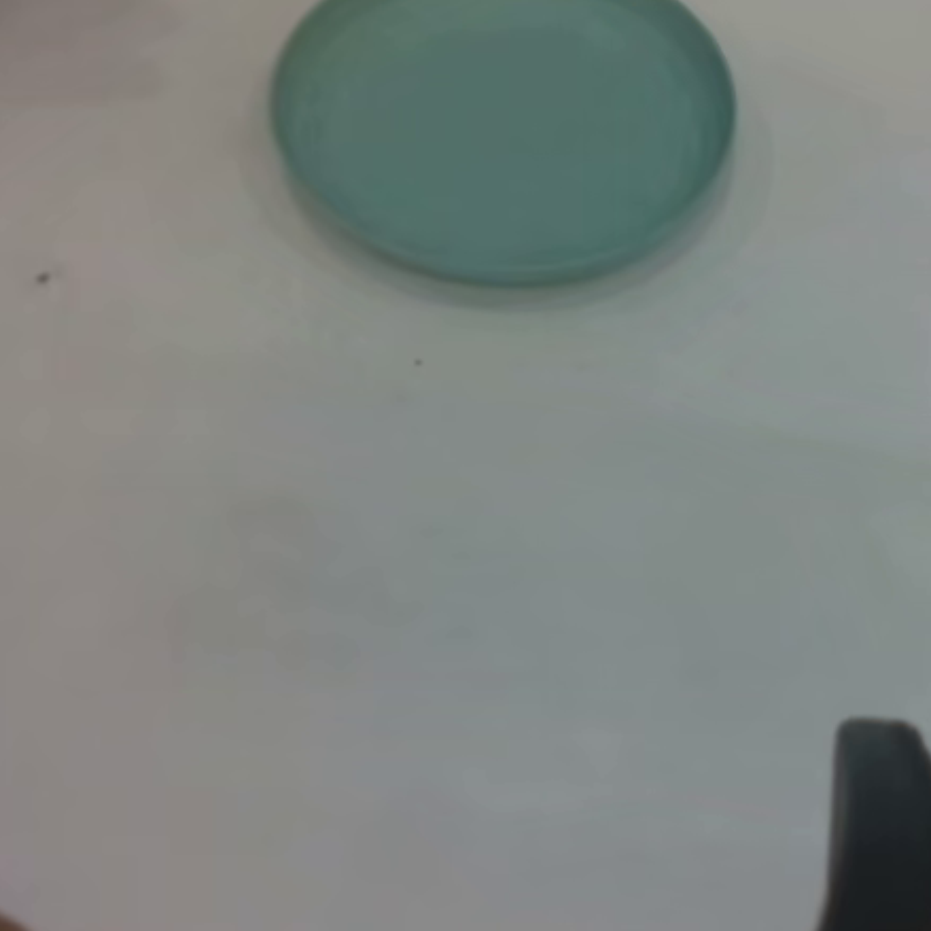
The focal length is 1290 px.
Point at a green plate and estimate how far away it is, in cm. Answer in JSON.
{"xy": [497, 126], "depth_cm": 58.9}
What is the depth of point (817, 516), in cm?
50.2
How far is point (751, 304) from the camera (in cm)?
55.4
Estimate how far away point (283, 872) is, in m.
0.421
